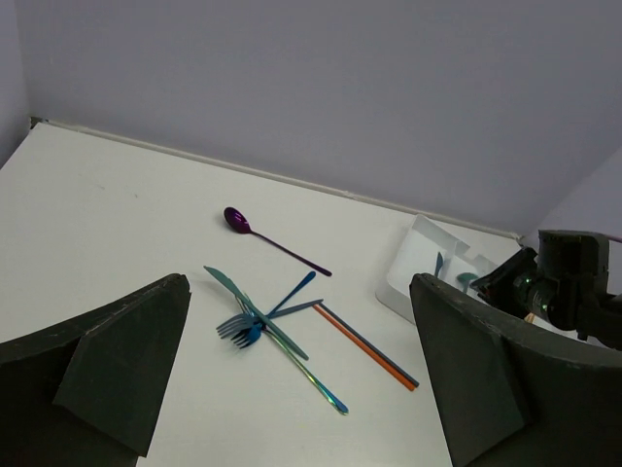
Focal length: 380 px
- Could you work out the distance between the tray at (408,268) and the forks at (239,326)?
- A straight line from the tray at (408,268) to the forks at (239,326) would be 37.1 centimeters long.
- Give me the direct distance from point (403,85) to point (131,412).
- The vector from point (403,85) to point (131,412) has a length of 72.2 centimeters.
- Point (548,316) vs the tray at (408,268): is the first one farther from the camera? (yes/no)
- no
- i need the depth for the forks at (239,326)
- From the viewpoint of this photo, the forks at (239,326) is 50.0 centimeters away.
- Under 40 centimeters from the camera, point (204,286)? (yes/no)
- no
